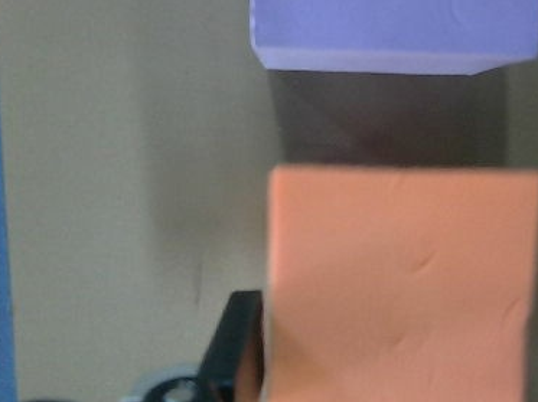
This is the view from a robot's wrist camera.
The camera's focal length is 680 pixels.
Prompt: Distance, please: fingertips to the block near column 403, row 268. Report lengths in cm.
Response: 2.2

